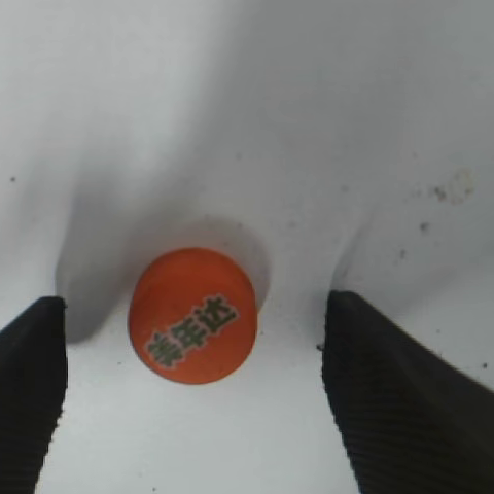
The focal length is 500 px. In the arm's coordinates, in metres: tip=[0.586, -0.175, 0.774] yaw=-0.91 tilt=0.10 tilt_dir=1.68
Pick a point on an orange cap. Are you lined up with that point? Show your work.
Orange cap: pixel (193, 306)
Going straight down, the gripper lands at: (197, 334)
Error right in the picture ≈ 0.000 m
Error up in the picture ≈ 0.015 m
Picture right, in the arm's axes = (cos(yaw), sin(yaw)) = (cos(-0.91), sin(-0.91)) = (0.614, -0.790)
Picture up, in the arm's axes = (-sin(yaw), cos(yaw)) = (0.790, 0.614)
Move = error right * picture right + error up * picture up = 0.000 * (0.614, -0.790) + 0.015 * (0.790, 0.614) = (0.012, 0.009) m
Target = tip + move = (0.586, -0.175) + (0.012, 0.009) = (0.598, -0.166) m
Distance to move = sqrt(0.012^2 + 0.009^2) = 0.015 m
Lined up (within 0.02 m)? 0.015 < 0.02, so yes
